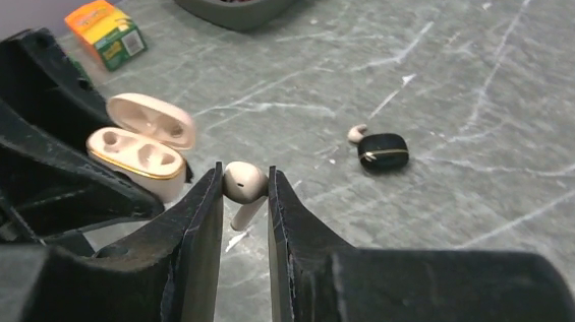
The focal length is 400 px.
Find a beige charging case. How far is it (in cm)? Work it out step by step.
Pixel: (142, 148)
Endpoints: (128, 176), (166, 103)
Span in pixels = √((166 − 128)² + (176 − 103)²) = 82 px
True span ≈ 4.1 cm
Distance = focal length × true span ÷ span in pixels = 400 × 4.1 ÷ 82 = 20.0 cm
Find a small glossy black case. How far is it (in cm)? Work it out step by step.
Pixel: (385, 150)
Endpoints: (358, 156), (407, 149)
Span in pixels = √((407 − 358)² + (156 − 149)²) = 49 px
True span ≈ 5.3 cm
Distance = focal length × true span ÷ span in pixels = 400 × 5.3 ÷ 49 = 43.3 cm
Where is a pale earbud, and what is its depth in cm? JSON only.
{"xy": [244, 179], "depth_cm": 14.6}
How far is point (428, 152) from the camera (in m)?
0.45
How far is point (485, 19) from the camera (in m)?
0.57
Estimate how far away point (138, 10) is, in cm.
70.2
